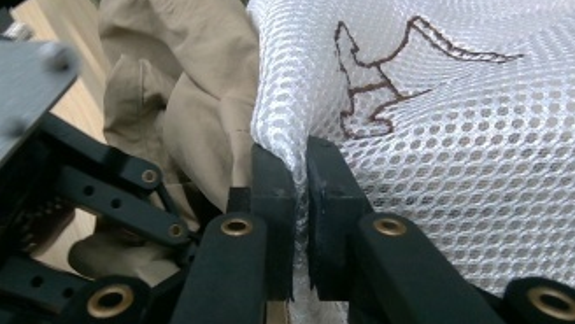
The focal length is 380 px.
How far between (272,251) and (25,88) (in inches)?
2.27

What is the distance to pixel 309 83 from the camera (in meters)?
0.11

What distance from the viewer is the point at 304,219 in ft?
0.30

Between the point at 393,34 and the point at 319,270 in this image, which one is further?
the point at 393,34

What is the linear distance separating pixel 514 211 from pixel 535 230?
1.2 centimetres

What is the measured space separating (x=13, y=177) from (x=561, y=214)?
6.23 inches

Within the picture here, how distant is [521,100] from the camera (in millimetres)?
107

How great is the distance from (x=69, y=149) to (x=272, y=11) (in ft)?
0.29

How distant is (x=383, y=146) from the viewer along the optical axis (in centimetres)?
10.8

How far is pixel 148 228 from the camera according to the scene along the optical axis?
0.13 meters

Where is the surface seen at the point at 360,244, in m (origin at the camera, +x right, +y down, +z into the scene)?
(0.013, 0.015, 0.072)

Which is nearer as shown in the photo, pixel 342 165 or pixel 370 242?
pixel 370 242

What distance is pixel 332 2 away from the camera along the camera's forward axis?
5.93 inches

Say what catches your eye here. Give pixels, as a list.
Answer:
- white mesh bag (454, 109)

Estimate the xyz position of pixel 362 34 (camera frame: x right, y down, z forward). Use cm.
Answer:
(3.0, -5.2, 15.5)

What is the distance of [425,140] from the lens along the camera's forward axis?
103mm

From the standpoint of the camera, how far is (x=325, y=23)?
5.41 inches
